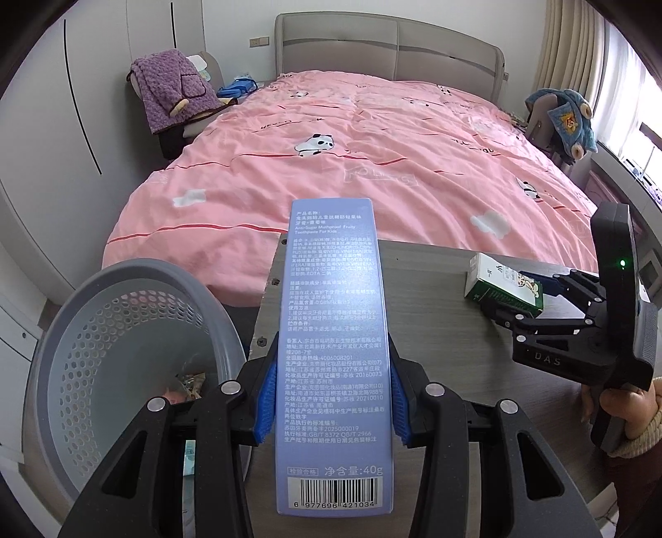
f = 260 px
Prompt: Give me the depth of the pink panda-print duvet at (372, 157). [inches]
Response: I'd estimate 19.7 inches.

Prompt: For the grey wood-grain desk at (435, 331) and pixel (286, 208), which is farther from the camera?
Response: Pixel (286, 208) is the more distant one.

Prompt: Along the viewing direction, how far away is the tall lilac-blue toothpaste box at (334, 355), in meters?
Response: 0.093 meters, roughly.

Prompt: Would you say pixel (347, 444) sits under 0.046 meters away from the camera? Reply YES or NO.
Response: NO

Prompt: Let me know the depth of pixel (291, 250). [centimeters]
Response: 11.6 centimeters.

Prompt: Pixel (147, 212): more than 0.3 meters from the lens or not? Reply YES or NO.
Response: YES

